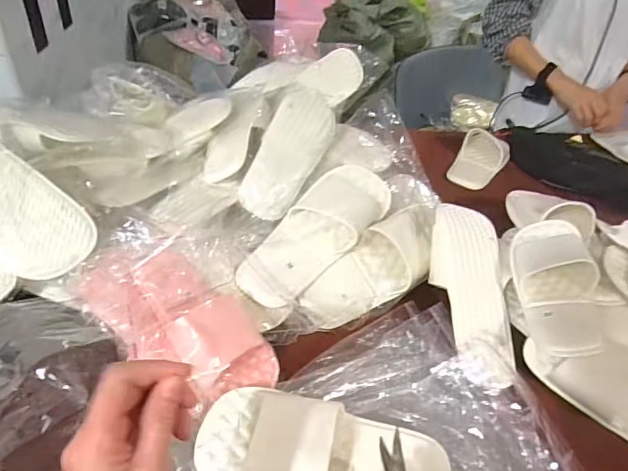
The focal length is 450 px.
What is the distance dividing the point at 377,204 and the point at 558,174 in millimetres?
574

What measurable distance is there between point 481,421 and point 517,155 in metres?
0.77

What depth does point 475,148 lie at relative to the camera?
1.02m

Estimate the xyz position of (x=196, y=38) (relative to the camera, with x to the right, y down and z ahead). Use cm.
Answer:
(-57.7, -97.0, 220.8)

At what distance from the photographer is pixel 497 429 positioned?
0.49 meters

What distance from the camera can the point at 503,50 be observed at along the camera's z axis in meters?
1.14

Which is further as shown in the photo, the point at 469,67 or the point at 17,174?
the point at 469,67

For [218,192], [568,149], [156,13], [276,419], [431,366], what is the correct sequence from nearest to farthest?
[276,419] → [431,366] → [218,192] → [568,149] → [156,13]

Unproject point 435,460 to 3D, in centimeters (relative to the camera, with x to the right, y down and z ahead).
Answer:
(12.7, 23.5, 46.9)

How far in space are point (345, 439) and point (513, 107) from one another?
1.06 m

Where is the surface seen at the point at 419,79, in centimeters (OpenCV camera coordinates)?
(40.5, -60.1, 172.0)

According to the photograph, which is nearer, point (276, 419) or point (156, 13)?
point (276, 419)

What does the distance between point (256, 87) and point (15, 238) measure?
43.6 cm

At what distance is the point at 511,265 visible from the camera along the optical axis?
2.164ft

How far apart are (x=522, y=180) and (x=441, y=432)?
0.64m

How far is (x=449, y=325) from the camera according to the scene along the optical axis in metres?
0.58

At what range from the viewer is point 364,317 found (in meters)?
0.62

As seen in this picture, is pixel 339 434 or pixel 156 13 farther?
pixel 156 13

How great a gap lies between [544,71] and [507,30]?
13.6 cm

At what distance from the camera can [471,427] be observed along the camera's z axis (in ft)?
1.63

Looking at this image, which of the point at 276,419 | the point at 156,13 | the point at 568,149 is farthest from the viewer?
the point at 156,13

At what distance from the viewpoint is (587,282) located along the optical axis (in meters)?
0.59

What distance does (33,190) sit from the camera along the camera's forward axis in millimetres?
555
